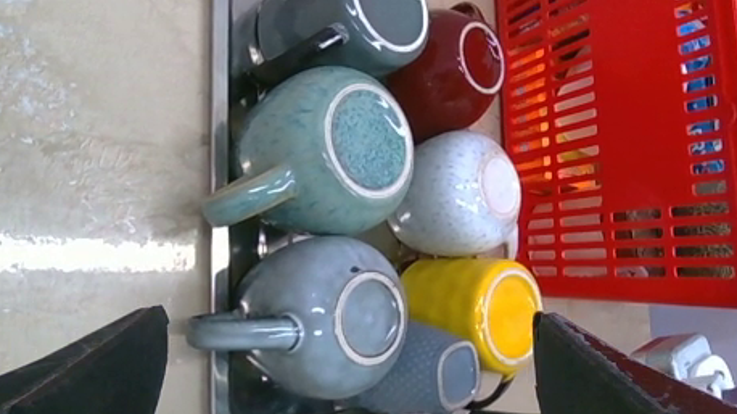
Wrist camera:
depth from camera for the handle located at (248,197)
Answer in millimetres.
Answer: About 345 mm
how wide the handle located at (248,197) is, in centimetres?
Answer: About 2.1 cm
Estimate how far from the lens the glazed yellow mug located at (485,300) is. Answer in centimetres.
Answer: About 43.3 cm
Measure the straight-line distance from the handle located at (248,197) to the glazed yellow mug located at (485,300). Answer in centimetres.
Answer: About 18.2 cm
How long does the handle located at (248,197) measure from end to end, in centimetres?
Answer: About 5.4 cm
